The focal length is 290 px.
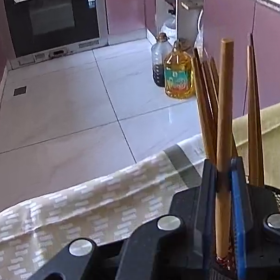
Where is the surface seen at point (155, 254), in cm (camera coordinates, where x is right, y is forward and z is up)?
(0.3, 7.4, -3.1)

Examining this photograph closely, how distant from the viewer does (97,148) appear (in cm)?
149.0

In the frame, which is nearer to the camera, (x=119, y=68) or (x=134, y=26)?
(x=119, y=68)

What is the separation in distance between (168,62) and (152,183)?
1.366 meters

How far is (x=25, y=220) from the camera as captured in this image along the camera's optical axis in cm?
31.7

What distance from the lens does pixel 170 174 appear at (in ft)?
1.162

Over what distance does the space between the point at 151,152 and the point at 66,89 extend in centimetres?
86.7

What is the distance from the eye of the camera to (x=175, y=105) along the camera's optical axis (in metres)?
1.681

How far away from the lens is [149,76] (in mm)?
1942

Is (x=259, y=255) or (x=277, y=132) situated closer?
(x=259, y=255)

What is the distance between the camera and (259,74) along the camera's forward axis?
99.0 centimetres

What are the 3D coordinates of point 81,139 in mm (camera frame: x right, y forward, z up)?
(-321, 1556, -2)

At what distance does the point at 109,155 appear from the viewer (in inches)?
56.84

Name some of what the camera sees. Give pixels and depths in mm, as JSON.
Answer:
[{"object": "oil bottle", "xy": [178, 76], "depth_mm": 1623}, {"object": "tabletop", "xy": [43, 234], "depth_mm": 306}]

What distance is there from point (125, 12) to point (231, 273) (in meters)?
2.353

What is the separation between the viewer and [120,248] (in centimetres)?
8.5

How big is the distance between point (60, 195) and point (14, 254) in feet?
0.319

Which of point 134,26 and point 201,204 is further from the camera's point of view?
point 134,26
